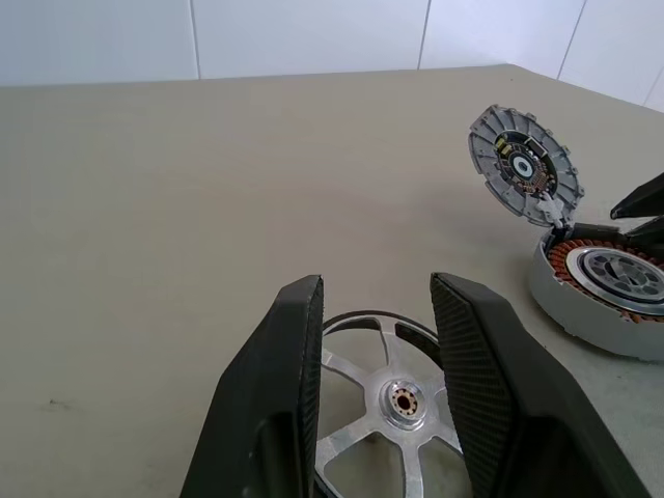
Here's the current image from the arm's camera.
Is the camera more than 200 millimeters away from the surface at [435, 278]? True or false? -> false
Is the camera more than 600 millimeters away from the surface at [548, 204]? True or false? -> false
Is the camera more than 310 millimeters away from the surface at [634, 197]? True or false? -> false
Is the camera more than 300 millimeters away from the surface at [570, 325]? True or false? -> false
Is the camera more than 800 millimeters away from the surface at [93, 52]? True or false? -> false
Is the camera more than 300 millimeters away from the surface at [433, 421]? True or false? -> false
